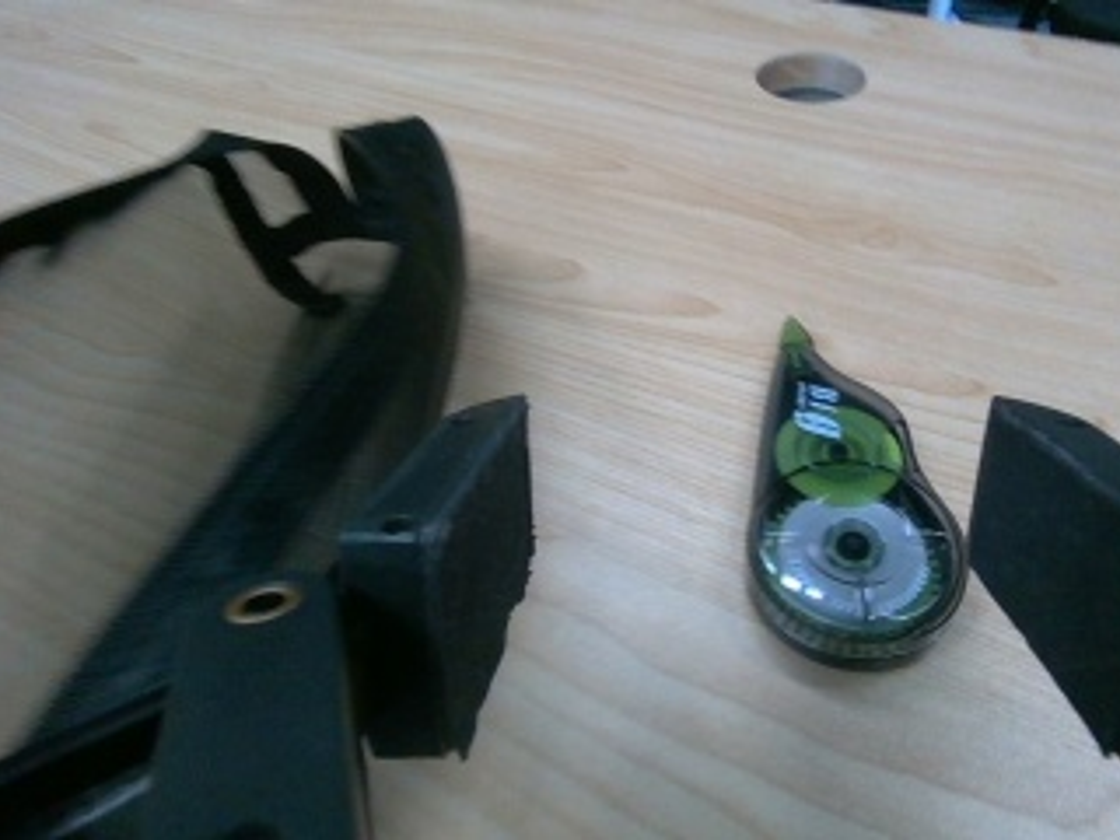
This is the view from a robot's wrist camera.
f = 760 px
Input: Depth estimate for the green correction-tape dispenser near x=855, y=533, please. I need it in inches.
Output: 6.7 inches
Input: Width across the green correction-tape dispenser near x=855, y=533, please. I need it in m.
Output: 0.043 metres
